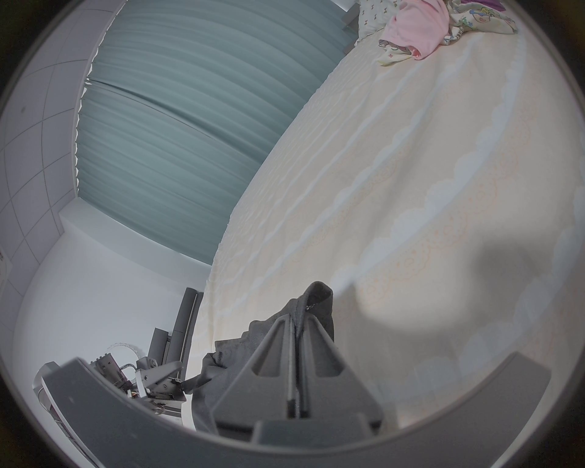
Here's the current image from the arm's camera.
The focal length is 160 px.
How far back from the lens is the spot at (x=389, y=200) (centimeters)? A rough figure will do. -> 10 cm.
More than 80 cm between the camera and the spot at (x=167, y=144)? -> yes
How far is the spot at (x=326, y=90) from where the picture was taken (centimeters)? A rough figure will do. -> That's 51 cm.
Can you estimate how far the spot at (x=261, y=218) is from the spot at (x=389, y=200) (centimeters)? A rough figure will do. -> Roughly 32 cm in a straight line.
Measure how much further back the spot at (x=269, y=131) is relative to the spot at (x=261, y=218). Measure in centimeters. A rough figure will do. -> Around 85 cm deeper.
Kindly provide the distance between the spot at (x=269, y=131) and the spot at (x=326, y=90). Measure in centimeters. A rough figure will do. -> approx 85 cm
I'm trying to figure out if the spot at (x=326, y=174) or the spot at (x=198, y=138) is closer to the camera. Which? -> The spot at (x=326, y=174).
